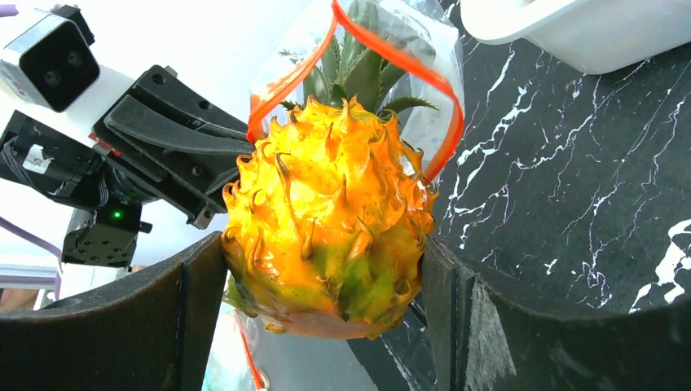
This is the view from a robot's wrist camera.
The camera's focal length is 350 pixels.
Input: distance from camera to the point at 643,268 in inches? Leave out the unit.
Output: 10.4
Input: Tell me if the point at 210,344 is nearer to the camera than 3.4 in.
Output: no
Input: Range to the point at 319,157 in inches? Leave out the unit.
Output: 5.3
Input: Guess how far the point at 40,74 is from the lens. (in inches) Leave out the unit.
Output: 7.7
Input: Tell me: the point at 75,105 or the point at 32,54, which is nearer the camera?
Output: point at 32,54
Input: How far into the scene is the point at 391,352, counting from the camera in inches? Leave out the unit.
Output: 18.2
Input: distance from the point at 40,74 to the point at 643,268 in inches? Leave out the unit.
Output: 16.5
